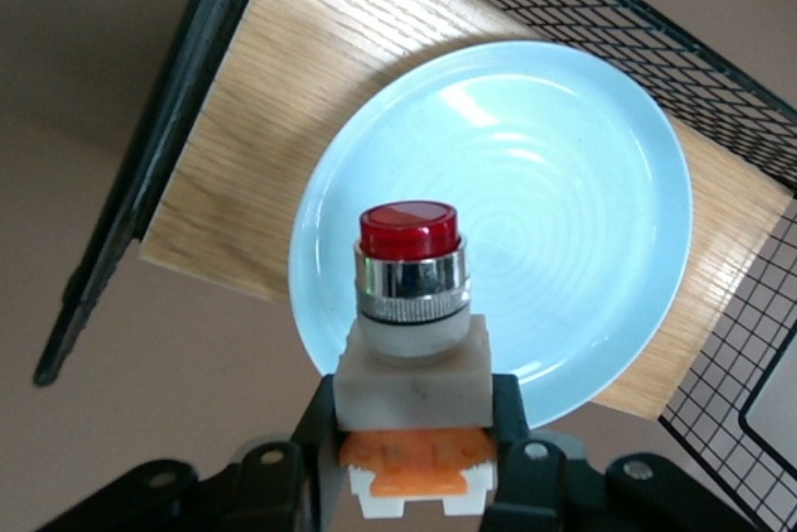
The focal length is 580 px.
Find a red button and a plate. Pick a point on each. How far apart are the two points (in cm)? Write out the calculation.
Red button: at (400, 230), depth ≈ 12.6 cm
Plate: at (558, 159), depth ≈ 26.4 cm
Offset across the image ≈ 6.2 cm
Depth offset = 26.4 − 12.6 = 13.8 cm
Total distance = √(offset across the image² + depth offset²) = √(6.2² + 13.8²) = 15.1 cm
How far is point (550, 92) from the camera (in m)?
0.25
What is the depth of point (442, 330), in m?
0.13
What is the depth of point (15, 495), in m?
0.41
